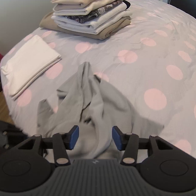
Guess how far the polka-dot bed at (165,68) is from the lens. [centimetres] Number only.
29.4

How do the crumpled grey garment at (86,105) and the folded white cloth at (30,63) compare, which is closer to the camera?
crumpled grey garment

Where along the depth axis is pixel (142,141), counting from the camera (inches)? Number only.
3.3

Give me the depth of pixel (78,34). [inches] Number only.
15.9

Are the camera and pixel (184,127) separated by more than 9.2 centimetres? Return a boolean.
True

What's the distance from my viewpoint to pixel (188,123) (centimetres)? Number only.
21.4

